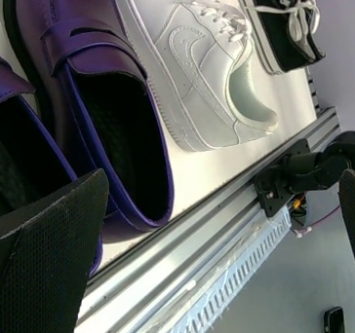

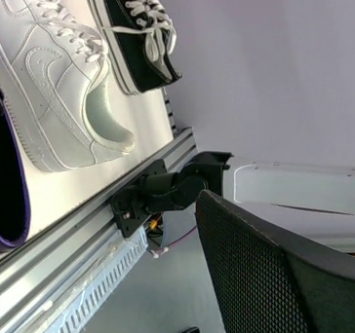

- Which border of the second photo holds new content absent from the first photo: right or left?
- Right.
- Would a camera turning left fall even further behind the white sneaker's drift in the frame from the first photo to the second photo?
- No.
